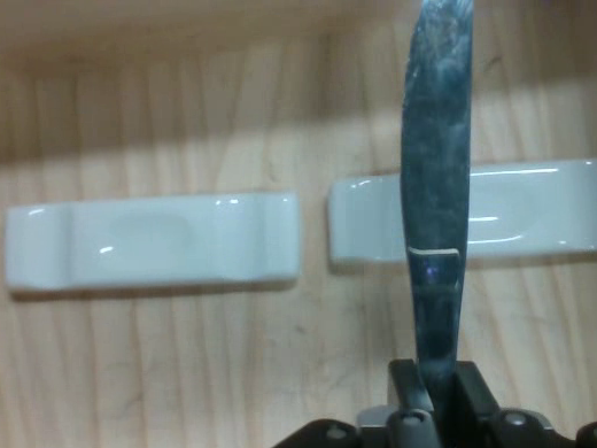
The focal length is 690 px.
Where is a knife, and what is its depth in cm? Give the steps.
Position in the image: (436, 108)
Opposite edges: (402, 207), (468, 208)
Apparent size = sqrt((468 - 402)^2 + (208 - 207)^2) = 66 px
Actual size ≈ 1.6 cm
Distance from the camera = focal length * actual size / apparent size = 690 * 1.6 / 66 = 16.7 cm
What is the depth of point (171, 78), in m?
0.274
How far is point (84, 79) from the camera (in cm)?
27.7
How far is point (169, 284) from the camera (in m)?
0.261
